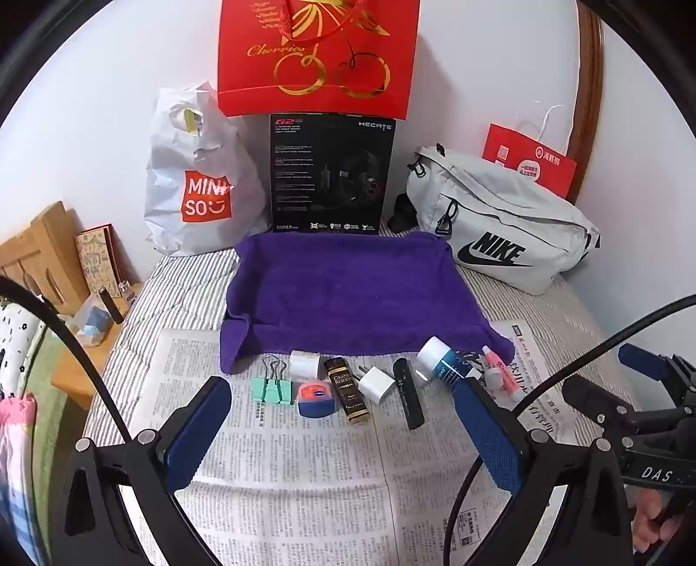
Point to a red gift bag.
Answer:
(318,57)

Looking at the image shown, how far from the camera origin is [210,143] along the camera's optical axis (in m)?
0.28

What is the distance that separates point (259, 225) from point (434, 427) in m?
0.44

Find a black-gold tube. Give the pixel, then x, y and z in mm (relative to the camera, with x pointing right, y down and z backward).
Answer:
(348, 392), at (5, 95, -269)

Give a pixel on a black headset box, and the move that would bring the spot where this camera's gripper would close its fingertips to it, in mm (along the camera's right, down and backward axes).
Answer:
[333, 174], offset (-17, -256, -298)

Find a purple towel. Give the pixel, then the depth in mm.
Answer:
(348, 292), 388 mm

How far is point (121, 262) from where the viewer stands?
58.5 cm

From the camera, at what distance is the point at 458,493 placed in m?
0.19

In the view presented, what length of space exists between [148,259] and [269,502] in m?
0.71

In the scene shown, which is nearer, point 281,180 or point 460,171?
point 460,171

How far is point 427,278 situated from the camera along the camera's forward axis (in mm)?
427

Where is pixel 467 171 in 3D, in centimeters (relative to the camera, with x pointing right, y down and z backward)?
(20.9, -22.1, -37.8)

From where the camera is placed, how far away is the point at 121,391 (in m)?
0.23

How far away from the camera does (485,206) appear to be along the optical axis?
0.40 metres

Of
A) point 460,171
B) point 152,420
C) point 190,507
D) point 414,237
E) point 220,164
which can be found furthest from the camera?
point 414,237

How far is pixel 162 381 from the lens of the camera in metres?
0.26

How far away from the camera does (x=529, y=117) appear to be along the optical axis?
0.42m

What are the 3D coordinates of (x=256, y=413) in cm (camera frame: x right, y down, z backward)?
(-9.1, 11.6, -25.1)

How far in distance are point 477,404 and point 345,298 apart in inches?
11.71

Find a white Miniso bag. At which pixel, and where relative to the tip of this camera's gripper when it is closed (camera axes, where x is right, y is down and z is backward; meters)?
[196,183], offset (-0.230, -0.220, -0.212)

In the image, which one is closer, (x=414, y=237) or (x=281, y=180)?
(x=281, y=180)

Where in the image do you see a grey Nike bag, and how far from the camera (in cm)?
(500, 218), 39.2 cm

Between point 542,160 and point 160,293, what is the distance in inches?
31.28
